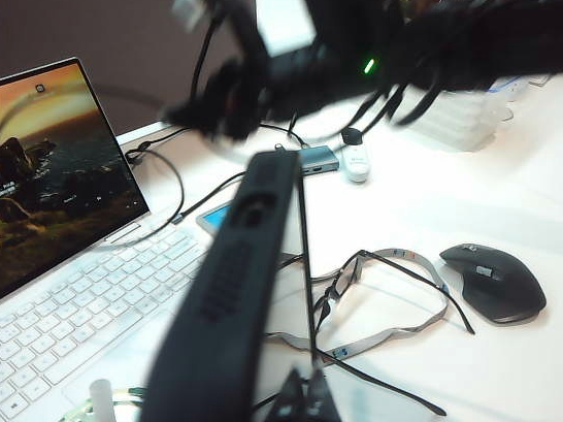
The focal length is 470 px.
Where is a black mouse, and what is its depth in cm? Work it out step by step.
Location: (494, 282)
Endpoints: (476, 244), (518, 322)
Size in pixels = √((518 - 476)² + (322 - 244)²) = 89 px
True size ≈ 9.7 cm
Depth = focal length × true size / size in pixels = 470 × 9.7 / 89 = 51.2 cm
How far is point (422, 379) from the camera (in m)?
0.447
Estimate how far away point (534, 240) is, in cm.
61.8
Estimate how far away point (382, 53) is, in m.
0.354
